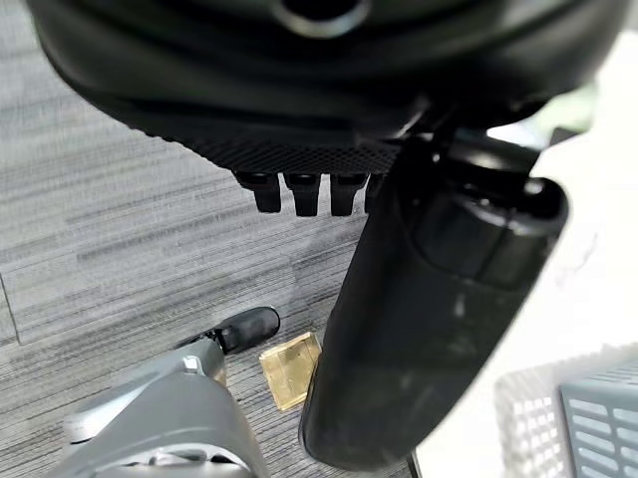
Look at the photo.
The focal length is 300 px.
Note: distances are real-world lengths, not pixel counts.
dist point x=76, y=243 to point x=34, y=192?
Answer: About 0.126 m.
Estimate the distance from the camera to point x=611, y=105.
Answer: About 0.359 m.
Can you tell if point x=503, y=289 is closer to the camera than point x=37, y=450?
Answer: Yes.
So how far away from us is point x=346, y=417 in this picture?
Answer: About 0.078 m.
